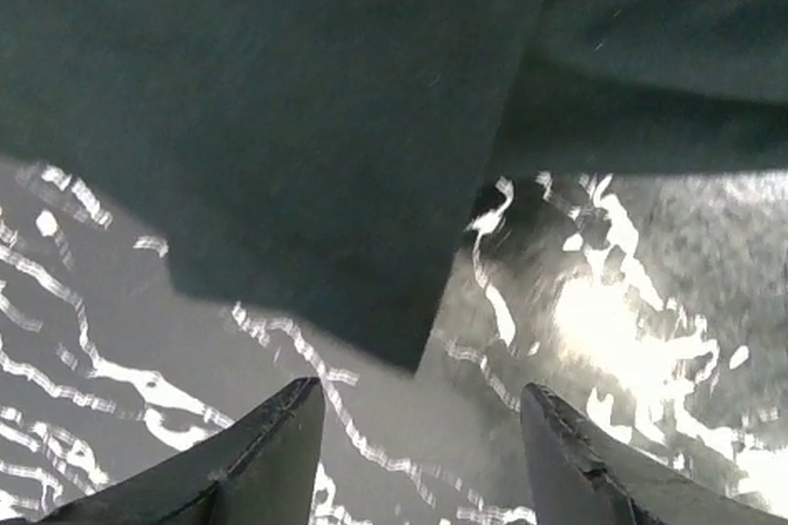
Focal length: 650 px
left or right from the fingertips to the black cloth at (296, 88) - left
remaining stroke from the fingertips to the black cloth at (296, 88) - 5.1 centimetres
